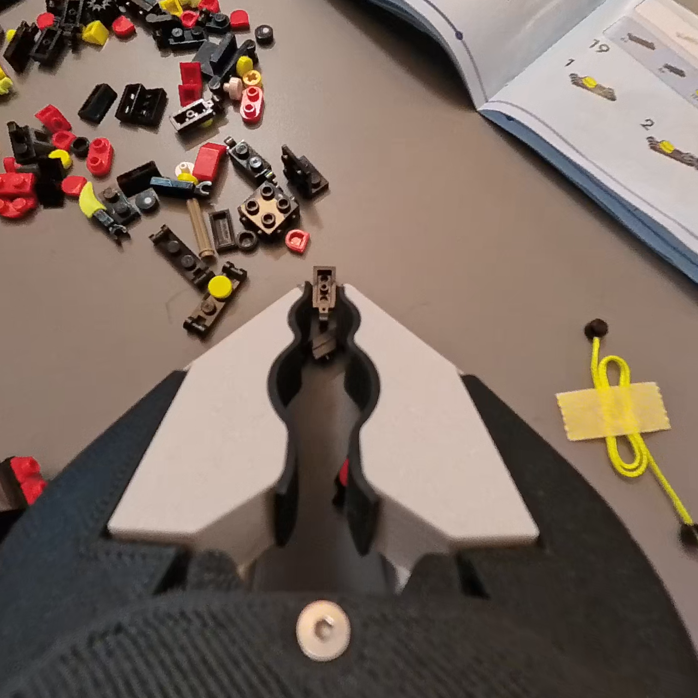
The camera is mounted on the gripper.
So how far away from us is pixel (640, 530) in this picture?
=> Maybe 14.5 cm.
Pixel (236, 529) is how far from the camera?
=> 6.7 cm, roughly.
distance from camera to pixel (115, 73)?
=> That's 17.5 cm.
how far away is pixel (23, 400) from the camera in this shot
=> It's about 14.4 cm away.
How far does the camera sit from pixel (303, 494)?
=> Looks like 14.2 cm.
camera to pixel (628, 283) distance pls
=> Estimated at 16.4 cm.
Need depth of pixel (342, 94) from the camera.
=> About 17.8 cm.
